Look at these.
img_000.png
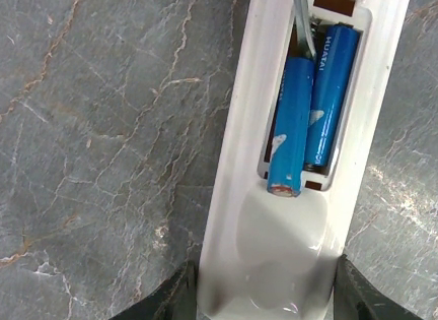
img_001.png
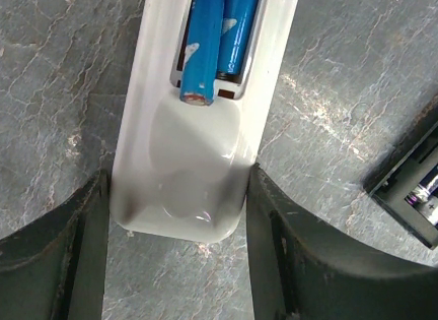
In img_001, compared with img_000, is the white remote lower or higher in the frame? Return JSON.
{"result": "higher"}
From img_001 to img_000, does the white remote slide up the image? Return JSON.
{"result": "no"}
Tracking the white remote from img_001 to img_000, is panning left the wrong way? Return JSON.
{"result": "yes"}
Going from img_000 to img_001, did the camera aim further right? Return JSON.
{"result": "yes"}
